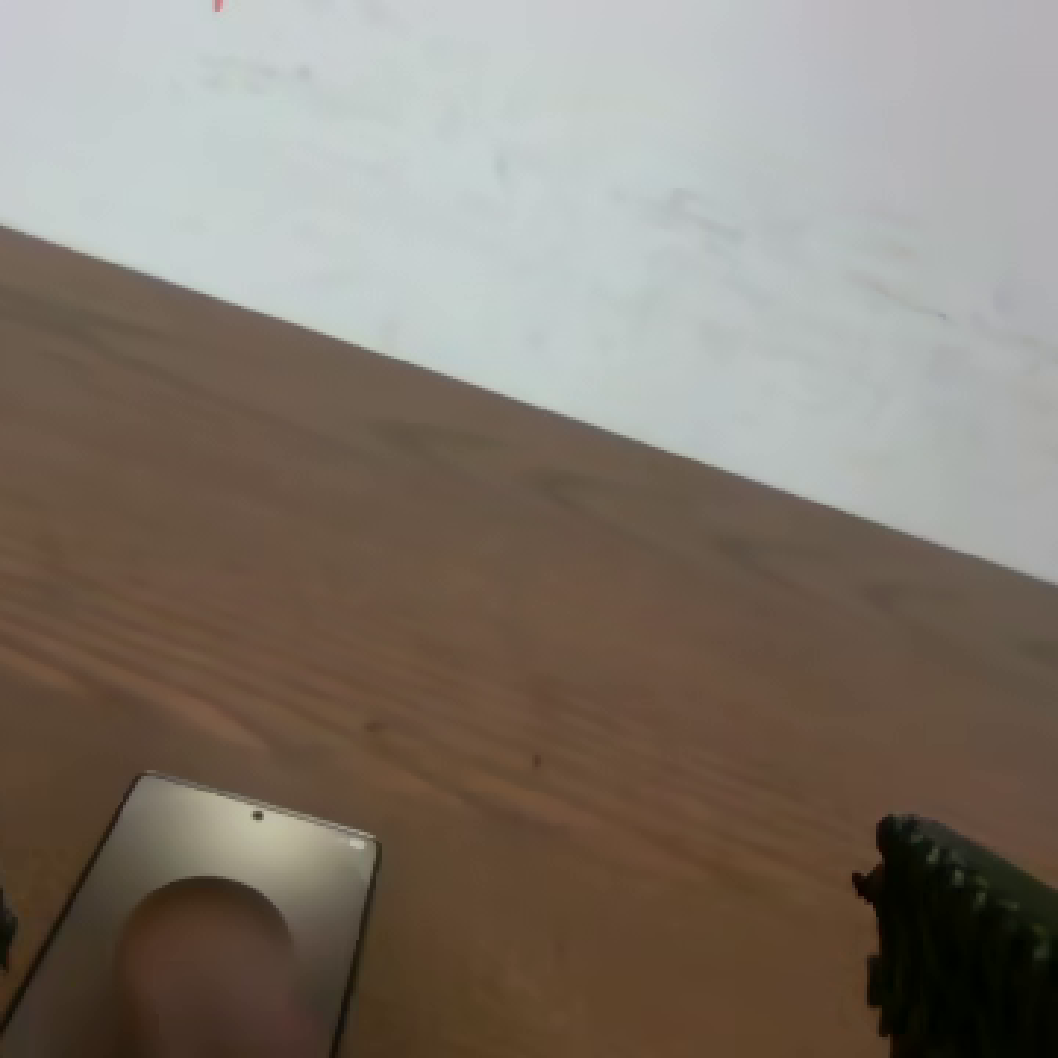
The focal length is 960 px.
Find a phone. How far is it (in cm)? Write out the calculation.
Position in the image: (201, 944)
Endpoints: (62, 911), (350, 983)
Size in pixels = sqrt((350 - 62)**2 + (983 - 911)**2) = 297 px
Physical size ~ 7.6 cm
Depth = focal length * physical size / size in pixels = 960 * 7.6 / 297 = 24.6 cm
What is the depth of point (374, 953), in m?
0.267
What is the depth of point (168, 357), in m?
0.524
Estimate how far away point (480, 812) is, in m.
0.323
